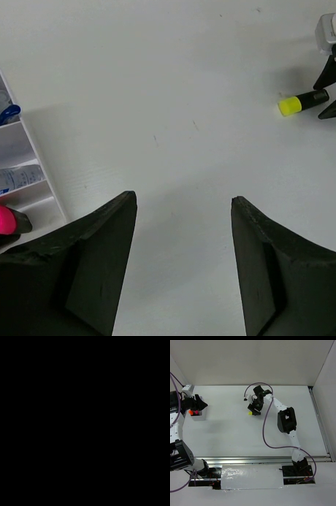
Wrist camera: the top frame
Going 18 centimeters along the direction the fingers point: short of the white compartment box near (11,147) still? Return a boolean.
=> False
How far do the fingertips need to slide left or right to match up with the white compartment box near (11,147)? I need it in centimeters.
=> 17.7 centimeters left, more or less.
